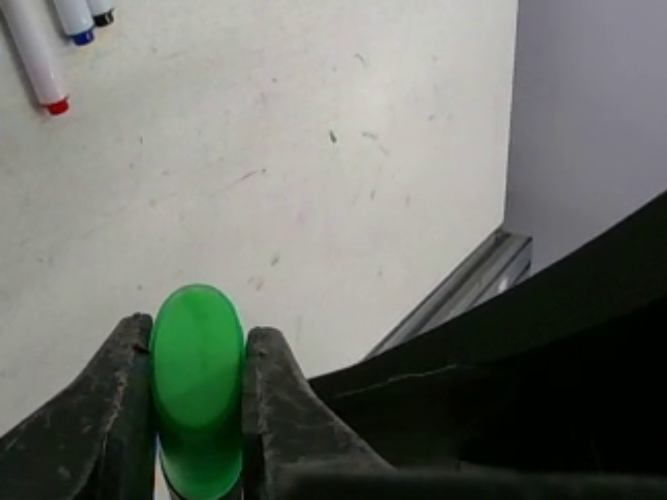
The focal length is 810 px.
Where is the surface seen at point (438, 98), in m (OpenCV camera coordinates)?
(0.067, -0.098, 0.536)

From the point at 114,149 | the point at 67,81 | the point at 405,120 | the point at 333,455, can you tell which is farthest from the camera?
the point at 405,120

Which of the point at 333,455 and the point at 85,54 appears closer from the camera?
the point at 333,455

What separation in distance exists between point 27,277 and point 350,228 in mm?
230

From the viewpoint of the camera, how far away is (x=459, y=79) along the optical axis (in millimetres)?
561

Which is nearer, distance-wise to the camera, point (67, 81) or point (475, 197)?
point (67, 81)

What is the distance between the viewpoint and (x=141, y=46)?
291 mm

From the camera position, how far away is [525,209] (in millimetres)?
743

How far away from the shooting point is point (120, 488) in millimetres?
80

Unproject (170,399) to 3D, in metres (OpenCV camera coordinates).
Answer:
(-0.025, 0.023, 0.121)

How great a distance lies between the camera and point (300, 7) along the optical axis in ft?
1.234

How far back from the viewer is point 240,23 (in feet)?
1.111

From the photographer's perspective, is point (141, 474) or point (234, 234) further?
point (234, 234)

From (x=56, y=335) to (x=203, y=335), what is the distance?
0.571 feet

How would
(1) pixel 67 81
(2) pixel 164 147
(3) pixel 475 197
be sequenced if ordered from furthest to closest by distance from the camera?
(3) pixel 475 197 → (2) pixel 164 147 → (1) pixel 67 81

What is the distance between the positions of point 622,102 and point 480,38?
153 millimetres

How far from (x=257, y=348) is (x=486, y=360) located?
6.4 cm

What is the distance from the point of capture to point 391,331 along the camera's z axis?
21.59 inches

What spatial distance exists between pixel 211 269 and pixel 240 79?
8.3 cm

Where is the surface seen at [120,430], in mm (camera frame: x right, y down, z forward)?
(-24, 21, 91)

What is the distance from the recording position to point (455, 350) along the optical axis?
178 mm

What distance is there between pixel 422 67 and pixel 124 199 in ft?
0.861

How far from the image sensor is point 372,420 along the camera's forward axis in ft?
0.619
